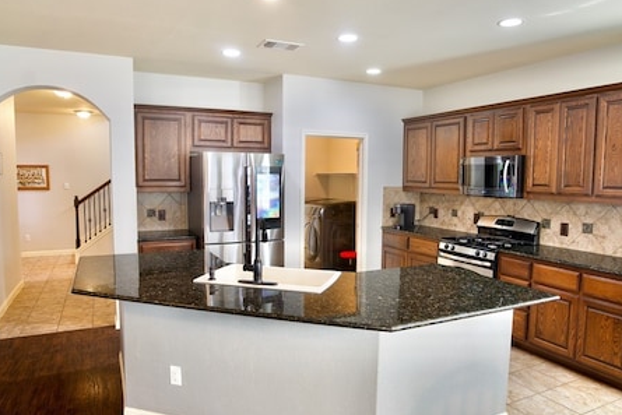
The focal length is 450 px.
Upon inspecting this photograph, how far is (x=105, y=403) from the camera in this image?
2974 millimetres

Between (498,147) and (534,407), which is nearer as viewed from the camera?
(534,407)

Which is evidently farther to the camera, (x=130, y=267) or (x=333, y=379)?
(x=130, y=267)

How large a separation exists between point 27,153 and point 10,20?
5419mm

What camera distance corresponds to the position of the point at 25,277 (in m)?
6.40

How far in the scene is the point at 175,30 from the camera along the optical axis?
3375 millimetres

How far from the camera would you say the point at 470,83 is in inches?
201

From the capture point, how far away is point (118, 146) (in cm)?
420

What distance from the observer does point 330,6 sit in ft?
9.45

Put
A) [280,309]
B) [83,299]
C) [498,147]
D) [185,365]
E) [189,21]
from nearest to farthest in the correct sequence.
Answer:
[280,309] < [185,365] < [189,21] < [498,147] < [83,299]

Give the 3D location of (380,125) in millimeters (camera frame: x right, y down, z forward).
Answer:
(858, -1010, 5534)

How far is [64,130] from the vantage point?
312 inches

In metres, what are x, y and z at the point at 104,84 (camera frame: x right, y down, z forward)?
(-1.89, -1.12, 4.12)

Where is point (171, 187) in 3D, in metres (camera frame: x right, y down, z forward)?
(-1.46, -0.20, 4.72)

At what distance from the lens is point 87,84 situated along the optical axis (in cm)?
406

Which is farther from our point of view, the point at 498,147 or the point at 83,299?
the point at 83,299

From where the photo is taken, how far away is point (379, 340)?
88.0 inches

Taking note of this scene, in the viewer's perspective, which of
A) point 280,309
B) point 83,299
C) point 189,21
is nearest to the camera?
point 280,309

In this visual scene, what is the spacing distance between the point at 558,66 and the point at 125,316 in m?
4.18

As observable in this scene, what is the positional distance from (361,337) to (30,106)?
23.5 ft

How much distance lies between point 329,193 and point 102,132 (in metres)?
4.28

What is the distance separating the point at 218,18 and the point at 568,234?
3512 mm

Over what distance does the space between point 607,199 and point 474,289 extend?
5.79 ft
